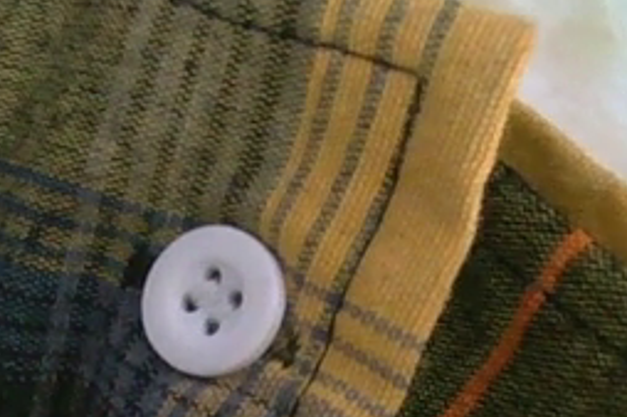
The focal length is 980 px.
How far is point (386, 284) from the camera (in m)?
0.071
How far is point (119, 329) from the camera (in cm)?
7.9
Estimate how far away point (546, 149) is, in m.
0.077
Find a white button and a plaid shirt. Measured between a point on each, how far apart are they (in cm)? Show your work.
White button: at (215, 284), depth ≈ 7.5 cm
Plaid shirt: at (507, 344), depth ≈ 8.0 cm
Offset across the image ≈ 2.5 cm
Depth offset = 8.0 - 7.5 = 0.5 cm
Distance = √(offset across the image² + depth offset²) = √(2.5² + 0.5²) = 2.5 cm
